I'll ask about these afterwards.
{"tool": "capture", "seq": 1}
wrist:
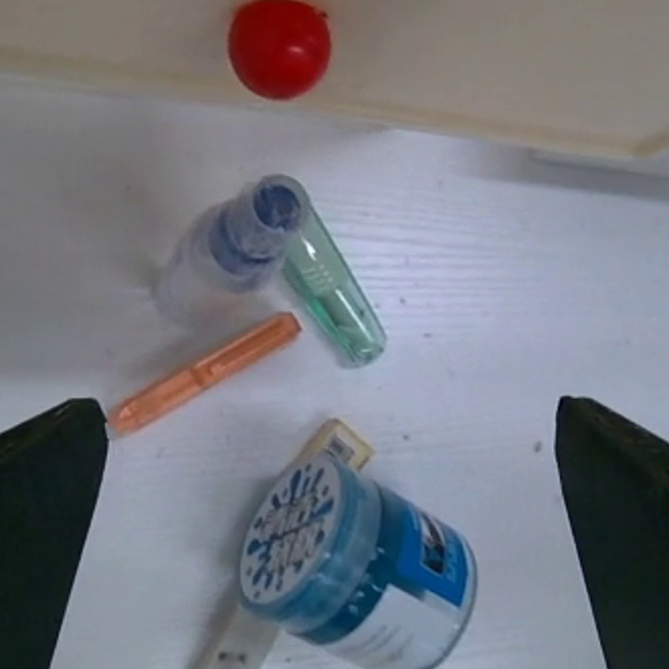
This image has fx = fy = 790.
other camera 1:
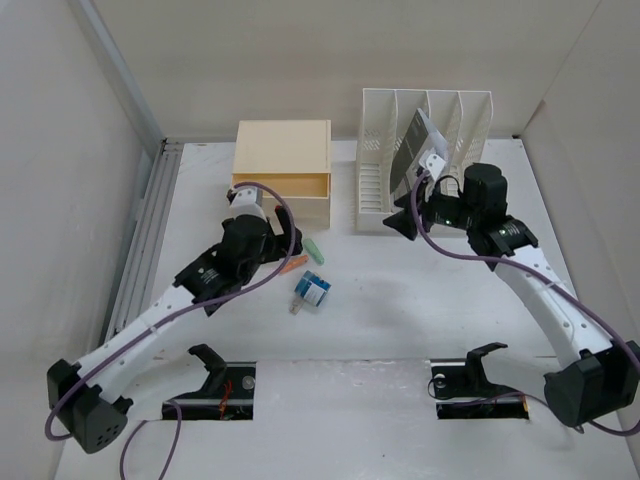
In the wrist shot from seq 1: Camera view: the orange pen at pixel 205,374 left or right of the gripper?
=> Left
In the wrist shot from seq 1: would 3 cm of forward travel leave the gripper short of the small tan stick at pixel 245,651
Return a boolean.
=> False
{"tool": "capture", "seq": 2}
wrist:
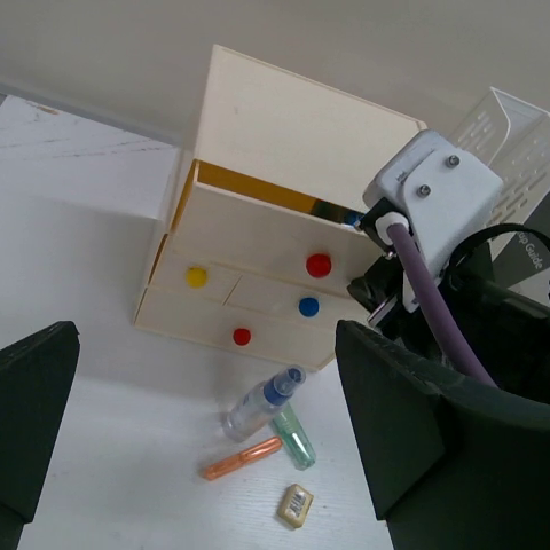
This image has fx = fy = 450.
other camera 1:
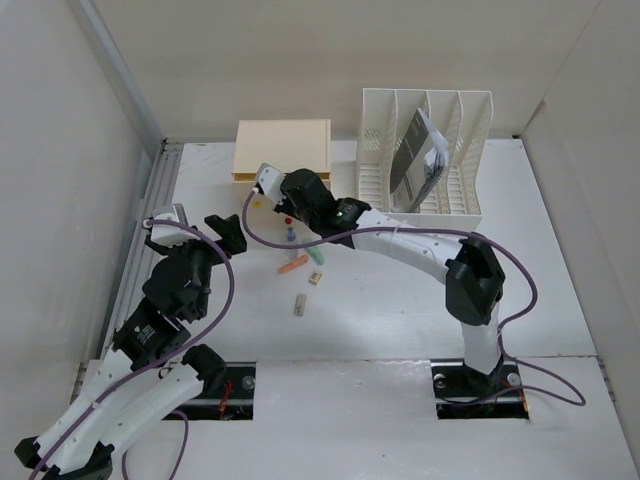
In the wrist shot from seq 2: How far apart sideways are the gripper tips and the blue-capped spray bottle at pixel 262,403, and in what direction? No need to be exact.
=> Right 4 cm
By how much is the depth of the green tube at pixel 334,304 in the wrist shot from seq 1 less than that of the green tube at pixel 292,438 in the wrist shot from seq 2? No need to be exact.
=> 12 cm
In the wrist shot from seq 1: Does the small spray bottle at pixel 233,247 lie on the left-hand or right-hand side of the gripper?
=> Left
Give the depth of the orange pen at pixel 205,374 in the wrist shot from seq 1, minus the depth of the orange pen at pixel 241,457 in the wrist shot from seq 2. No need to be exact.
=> -11 cm
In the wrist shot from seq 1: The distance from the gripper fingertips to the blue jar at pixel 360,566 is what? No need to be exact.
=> Around 14 cm
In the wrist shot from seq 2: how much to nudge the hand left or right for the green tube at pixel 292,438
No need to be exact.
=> Right 8 cm
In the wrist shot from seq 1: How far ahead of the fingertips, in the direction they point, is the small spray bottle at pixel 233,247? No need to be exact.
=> Around 9 cm
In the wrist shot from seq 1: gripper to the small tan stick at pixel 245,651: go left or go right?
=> Left
